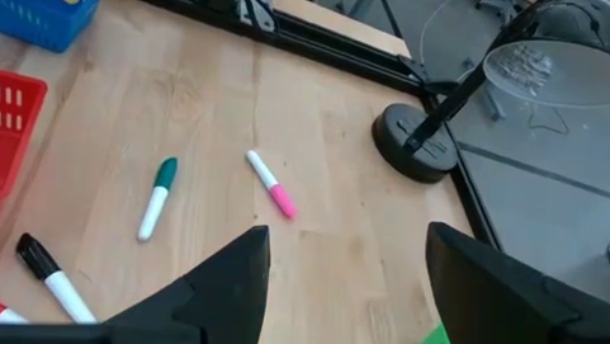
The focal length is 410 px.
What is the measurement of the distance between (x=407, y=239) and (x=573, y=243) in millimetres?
2329

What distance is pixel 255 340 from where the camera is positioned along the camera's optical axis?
8.9 centimetres

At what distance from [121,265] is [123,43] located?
27.4 centimetres

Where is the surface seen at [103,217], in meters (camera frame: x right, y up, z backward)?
(-0.164, -0.037, -0.332)

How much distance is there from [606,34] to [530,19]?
5.8cm

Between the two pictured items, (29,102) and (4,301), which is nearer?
(4,301)

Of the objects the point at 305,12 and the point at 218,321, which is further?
the point at 305,12

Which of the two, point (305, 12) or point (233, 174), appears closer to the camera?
point (233, 174)

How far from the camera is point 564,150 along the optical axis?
10.022ft

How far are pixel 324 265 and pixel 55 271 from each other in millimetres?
226

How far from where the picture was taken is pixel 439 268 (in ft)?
0.314

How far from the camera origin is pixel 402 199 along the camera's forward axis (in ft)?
1.686

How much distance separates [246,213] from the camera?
0.397 meters

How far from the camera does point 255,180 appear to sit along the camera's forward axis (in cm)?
42.7

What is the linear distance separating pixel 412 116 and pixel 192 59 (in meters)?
0.316

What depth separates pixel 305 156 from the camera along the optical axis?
0.483m

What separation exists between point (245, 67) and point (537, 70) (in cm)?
34.2

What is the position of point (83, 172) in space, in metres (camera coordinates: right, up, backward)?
(-0.190, 0.000, -0.348)

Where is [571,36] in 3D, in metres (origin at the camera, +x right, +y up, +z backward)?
(0.214, 0.109, -0.325)

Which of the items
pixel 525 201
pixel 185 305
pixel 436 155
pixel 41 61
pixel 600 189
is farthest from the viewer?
pixel 600 189

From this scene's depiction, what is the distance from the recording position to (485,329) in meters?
0.077

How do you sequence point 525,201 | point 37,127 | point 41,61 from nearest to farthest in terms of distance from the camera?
point 37,127 < point 41,61 < point 525,201

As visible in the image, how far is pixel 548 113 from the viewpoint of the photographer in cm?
339.7
